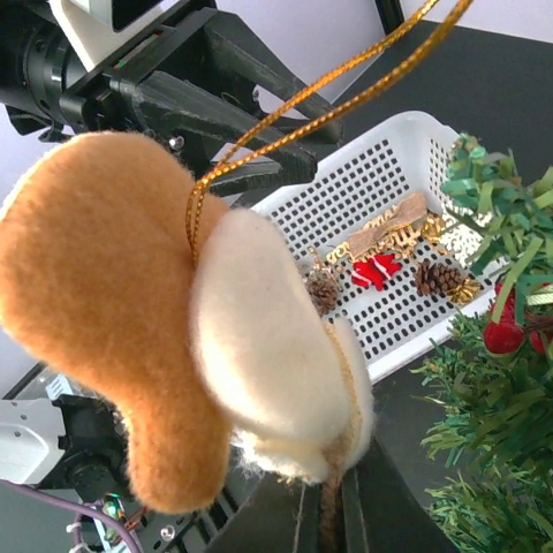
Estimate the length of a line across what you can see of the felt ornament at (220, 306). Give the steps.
Actual size ≈ 4.1 cm
Opposite edges: (104, 398), (290, 252)
Size in the image = √((290 − 104)² + (398 − 252)²) = 236 px
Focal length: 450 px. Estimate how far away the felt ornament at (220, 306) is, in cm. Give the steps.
Distance = focal length × actual size / size in the image = 450 × 4.1 / 236 = 7.8 cm
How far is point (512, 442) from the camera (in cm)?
11.2
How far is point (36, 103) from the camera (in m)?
0.239
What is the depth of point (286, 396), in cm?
7.1
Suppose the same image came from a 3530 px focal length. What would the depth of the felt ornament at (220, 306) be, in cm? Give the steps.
Distance = focal length × actual size / size in the image = 3530 × 4.1 / 236 = 61.3 cm
